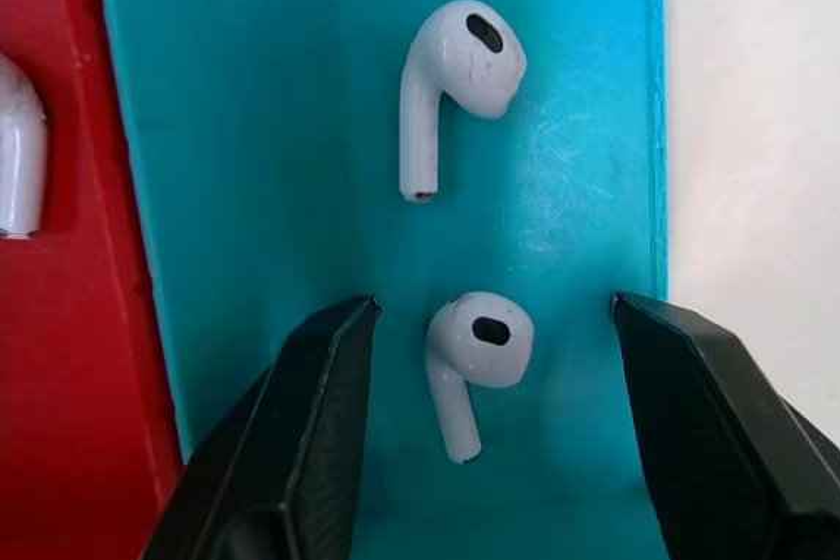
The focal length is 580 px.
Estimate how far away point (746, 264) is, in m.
0.115
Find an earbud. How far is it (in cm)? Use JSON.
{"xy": [478, 349], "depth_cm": 9.6}
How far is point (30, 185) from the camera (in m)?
0.093
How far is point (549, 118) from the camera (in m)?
0.100
